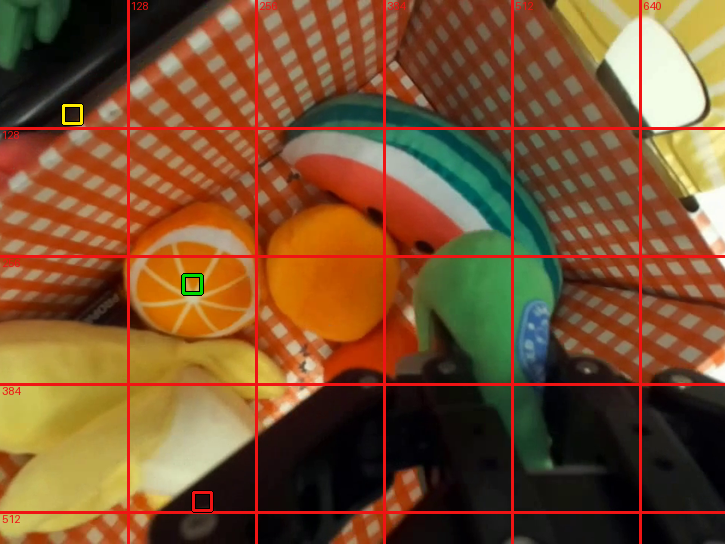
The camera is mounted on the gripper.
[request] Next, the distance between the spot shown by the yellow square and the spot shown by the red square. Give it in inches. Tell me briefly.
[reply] approx 7.9 in
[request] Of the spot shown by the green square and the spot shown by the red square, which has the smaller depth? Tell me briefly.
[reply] Should be the spot shown by the red square.
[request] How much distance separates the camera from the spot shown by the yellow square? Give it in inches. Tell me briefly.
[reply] Its depth is about 9.2 in.
